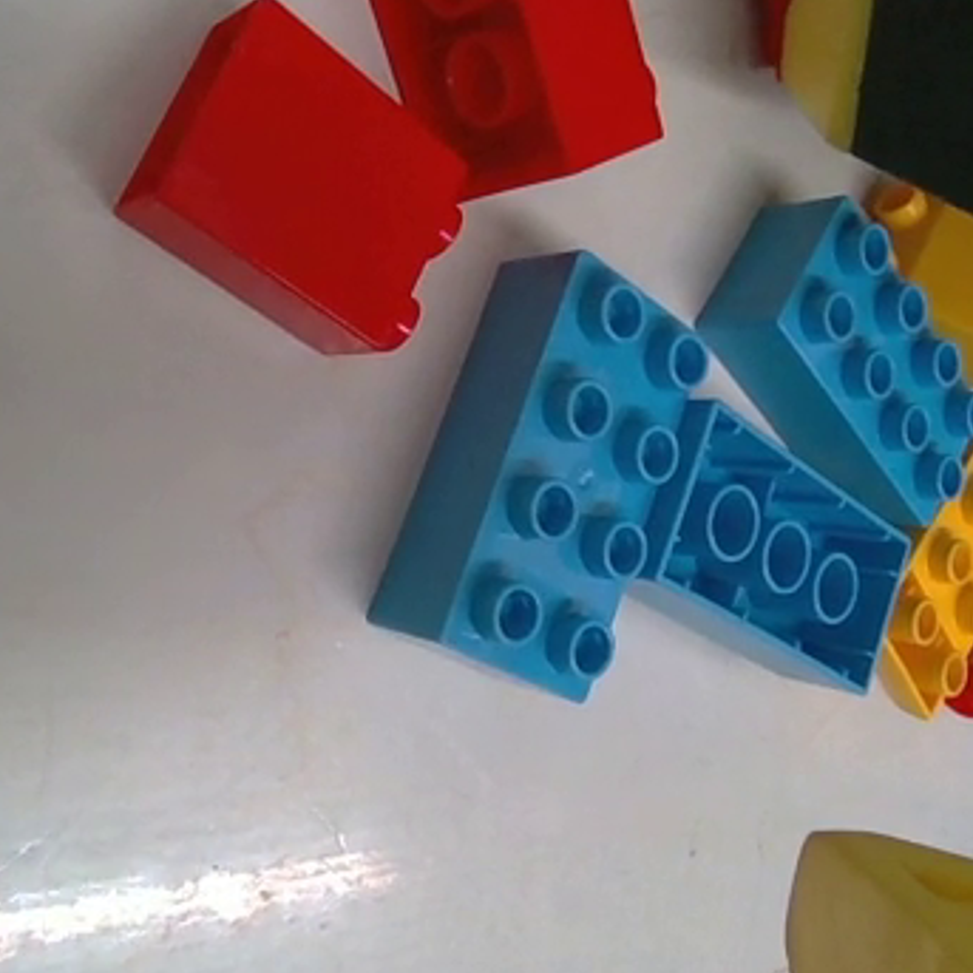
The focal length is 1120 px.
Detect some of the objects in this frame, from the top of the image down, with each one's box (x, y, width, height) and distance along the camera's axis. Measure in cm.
1. blue toy brick: [369, 252, 340, 449]; 16.2 cm
2. blue toy brick: [633, 400, 278, 295]; 19.1 cm

